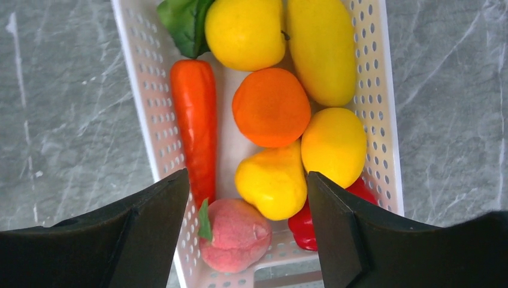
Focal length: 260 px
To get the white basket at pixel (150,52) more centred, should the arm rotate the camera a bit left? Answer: yes
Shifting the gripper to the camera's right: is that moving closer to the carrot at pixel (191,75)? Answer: no
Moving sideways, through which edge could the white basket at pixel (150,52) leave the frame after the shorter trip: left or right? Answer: left
